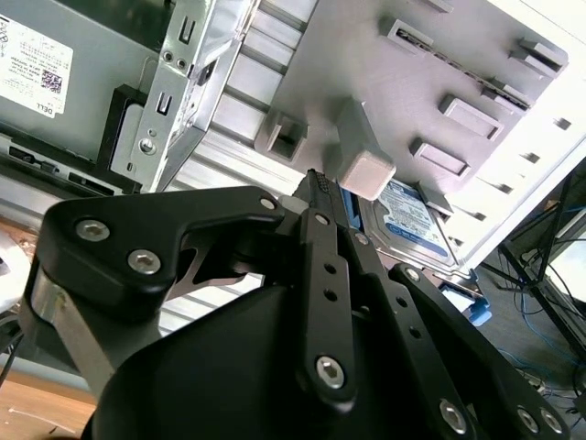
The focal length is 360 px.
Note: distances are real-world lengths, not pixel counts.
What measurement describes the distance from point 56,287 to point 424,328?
0.272ft

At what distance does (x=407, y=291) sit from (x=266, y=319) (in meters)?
0.044

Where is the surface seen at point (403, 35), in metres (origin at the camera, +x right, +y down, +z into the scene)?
(0.089, -0.145, 0.286)

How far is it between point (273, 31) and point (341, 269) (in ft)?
0.925

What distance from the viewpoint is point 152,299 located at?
71 mm

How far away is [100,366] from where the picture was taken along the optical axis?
0.066 meters

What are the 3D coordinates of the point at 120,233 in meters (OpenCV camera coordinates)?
(-0.037, 0.003, 0.077)

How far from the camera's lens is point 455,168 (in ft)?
1.175

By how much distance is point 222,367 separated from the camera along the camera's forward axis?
6.4 cm

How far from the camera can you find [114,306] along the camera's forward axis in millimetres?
70

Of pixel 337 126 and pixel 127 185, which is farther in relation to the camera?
pixel 337 126

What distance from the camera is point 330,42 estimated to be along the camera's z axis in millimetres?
313

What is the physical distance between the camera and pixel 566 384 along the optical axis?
1.788 m

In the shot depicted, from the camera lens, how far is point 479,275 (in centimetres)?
144.2

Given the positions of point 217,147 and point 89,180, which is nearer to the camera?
point 89,180

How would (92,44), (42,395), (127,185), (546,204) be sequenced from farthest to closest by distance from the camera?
(546,204) → (42,395) → (127,185) → (92,44)

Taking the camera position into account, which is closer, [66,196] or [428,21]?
[66,196]

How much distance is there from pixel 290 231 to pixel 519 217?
1.258 feet

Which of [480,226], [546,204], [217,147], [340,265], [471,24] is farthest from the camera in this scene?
[546,204]

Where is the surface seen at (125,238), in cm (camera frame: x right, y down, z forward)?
(-3.5, 0.4, 7.6)

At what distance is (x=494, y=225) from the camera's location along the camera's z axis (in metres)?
0.409

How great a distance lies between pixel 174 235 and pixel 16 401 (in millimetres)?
1075

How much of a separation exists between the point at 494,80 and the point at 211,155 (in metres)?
0.276
